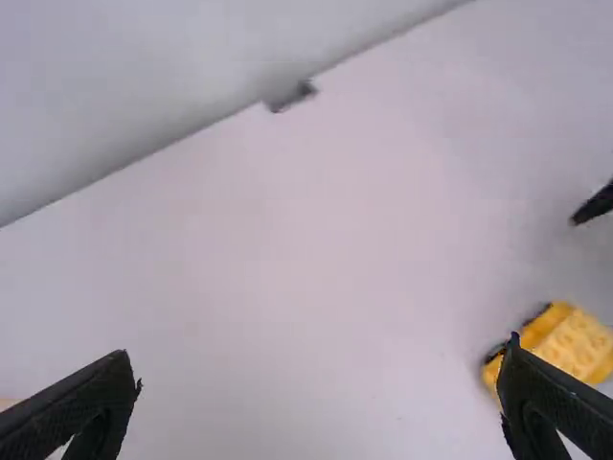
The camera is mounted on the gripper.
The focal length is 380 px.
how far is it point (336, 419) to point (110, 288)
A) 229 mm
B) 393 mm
A

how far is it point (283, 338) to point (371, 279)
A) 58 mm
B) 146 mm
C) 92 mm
C

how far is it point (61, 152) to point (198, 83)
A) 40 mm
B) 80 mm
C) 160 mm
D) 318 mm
C

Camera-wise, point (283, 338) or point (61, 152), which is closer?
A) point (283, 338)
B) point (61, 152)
A

